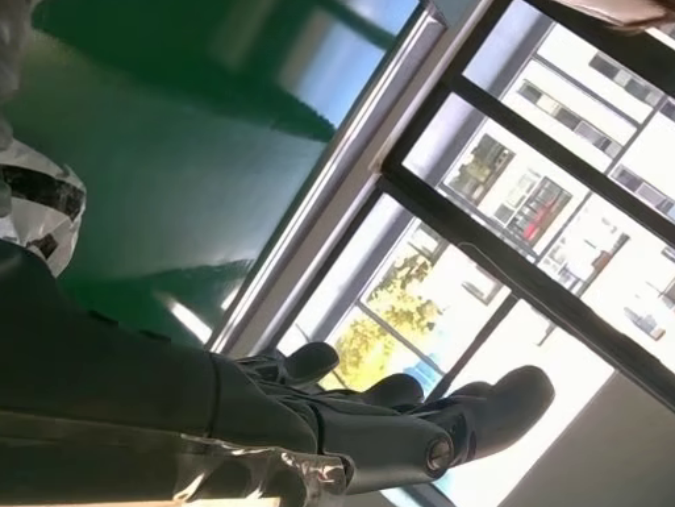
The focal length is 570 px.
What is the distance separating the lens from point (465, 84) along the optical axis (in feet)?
10.41

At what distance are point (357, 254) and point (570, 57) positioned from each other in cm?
171.6

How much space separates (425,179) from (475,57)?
0.76 m

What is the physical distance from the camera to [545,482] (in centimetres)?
312.3

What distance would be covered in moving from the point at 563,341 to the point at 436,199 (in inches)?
43.19

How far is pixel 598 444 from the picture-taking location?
3.00m

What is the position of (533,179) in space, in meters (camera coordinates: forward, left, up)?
(3.132, -1.126, 0.422)

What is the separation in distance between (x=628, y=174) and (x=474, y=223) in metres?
0.88

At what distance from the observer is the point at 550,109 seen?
310.3cm

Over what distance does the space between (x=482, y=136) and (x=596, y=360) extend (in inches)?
56.65

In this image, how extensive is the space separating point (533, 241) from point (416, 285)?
0.77 m

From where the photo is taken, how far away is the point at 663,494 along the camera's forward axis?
2866mm

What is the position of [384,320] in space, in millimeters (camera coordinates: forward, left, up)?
(3619, -314, -427)

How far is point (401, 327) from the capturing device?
3.57 meters

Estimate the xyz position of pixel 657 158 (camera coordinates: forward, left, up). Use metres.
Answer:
(2.881, -1.735, 0.514)

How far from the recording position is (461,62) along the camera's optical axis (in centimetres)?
315.2

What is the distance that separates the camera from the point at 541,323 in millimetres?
3179

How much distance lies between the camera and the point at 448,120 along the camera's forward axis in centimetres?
328.0
